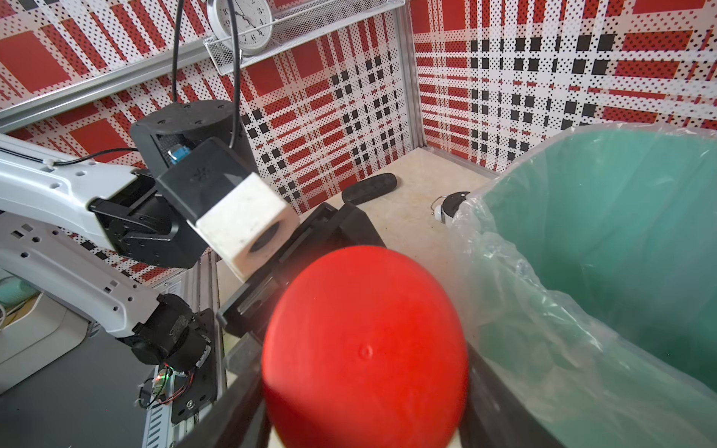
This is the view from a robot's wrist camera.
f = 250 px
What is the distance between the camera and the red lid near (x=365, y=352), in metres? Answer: 0.072
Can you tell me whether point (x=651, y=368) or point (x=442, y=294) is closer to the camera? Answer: point (x=442, y=294)
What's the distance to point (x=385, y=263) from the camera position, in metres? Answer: 0.085
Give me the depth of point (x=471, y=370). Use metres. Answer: 0.078
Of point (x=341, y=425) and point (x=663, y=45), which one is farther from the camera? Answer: point (x=663, y=45)
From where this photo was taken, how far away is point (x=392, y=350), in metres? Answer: 0.073
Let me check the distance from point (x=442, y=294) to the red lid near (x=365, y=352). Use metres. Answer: 0.030
